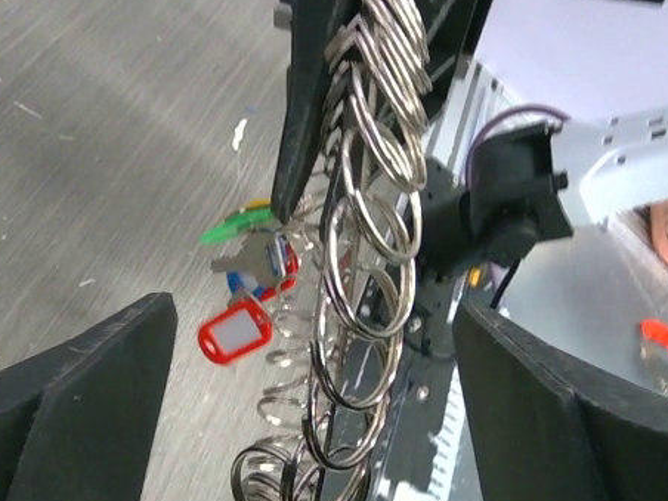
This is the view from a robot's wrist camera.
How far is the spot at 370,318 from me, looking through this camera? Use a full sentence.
From where the picture was taken, the spot at 370,318 is about 18.2 in away.
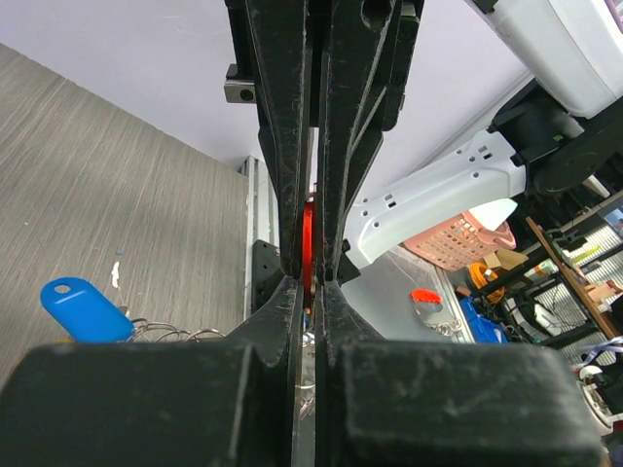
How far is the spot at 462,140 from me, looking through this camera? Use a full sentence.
From where the picture was taken, the spot at 462,140 is about 28.6 in away.
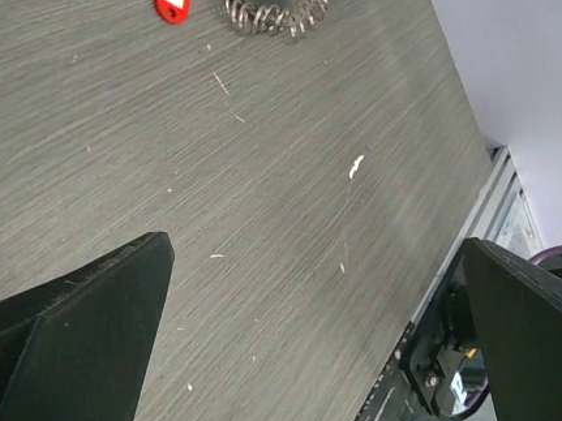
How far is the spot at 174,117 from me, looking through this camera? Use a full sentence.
From where the picture was taken, the spot at 174,117 is about 12.3 in away.
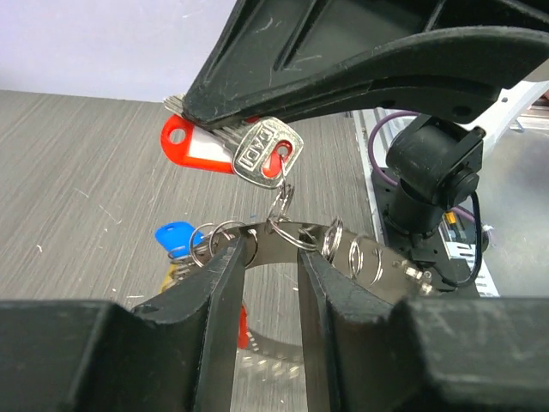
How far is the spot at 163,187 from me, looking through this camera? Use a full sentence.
From where the picture was taken, the spot at 163,187 is about 18.2 in away.
